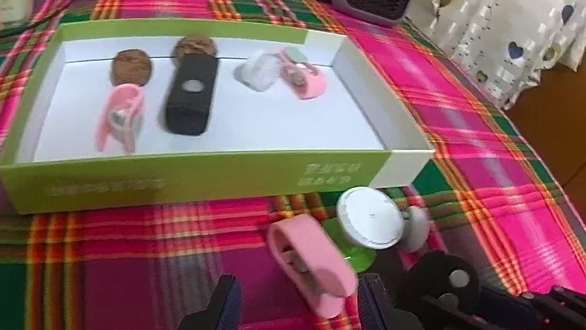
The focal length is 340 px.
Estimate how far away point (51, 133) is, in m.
0.163
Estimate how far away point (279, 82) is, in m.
0.258
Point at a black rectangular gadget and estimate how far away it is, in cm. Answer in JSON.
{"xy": [188, 93], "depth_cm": 18.6}
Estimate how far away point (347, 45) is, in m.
0.274
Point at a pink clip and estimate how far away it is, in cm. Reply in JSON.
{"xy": [312, 263], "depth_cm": 14.2}
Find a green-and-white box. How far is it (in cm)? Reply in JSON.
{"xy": [210, 174], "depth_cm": 15.4}
